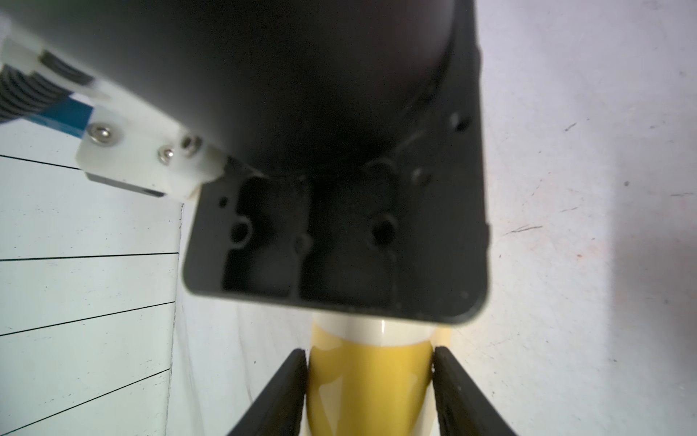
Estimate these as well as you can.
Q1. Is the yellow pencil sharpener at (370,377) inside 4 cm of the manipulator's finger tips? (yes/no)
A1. yes

